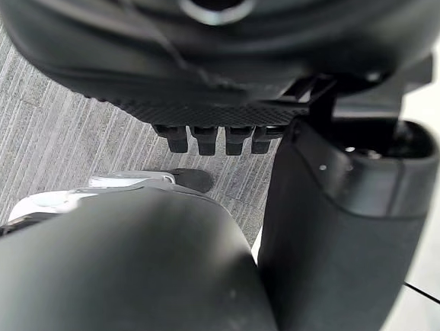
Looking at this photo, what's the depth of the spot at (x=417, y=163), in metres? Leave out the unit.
0.039

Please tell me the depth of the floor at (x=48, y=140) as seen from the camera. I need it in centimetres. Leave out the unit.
58.9

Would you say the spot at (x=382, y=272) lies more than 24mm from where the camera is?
Yep

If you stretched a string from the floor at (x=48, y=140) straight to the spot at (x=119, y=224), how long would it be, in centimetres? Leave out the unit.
66.0

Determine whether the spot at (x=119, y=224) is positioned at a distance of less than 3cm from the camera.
Nope

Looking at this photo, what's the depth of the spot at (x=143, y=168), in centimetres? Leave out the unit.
61.6

